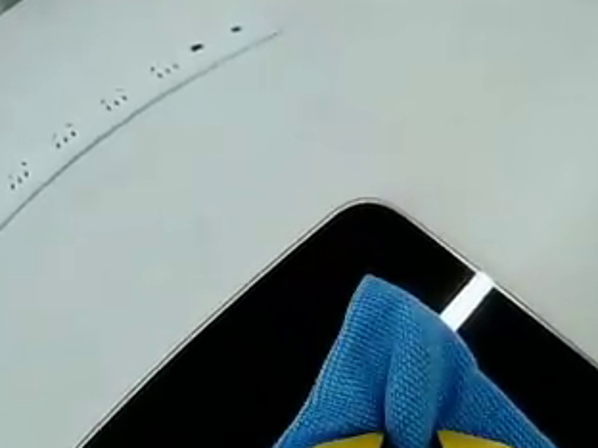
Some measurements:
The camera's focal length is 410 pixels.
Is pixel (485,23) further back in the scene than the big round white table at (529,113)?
yes
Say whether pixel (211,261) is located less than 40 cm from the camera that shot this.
yes
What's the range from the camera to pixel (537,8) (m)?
0.302
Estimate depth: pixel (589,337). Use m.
0.136
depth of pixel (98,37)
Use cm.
33.9
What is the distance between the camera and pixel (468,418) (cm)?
10.3
